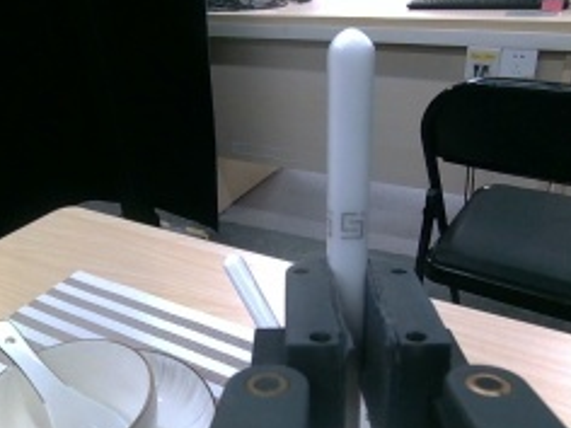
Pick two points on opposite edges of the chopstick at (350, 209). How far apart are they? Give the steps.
Real span ~ 5.4 cm
Edge pixels: (350, 30), (350, 325)
Span in pixels = 325 - 30 = 295 px
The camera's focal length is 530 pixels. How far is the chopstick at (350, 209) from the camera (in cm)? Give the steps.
Distance = focal length * real span / span in pixels = 530 * 5.4 / 295 = 9.7 cm
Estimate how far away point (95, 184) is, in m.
1.863
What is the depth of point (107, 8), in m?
1.476
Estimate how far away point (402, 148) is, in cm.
161.7
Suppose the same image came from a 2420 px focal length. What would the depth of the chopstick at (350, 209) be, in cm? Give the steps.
Distance = focal length * real span / span in pixels = 2420 * 5.4 / 295 = 44.3 cm
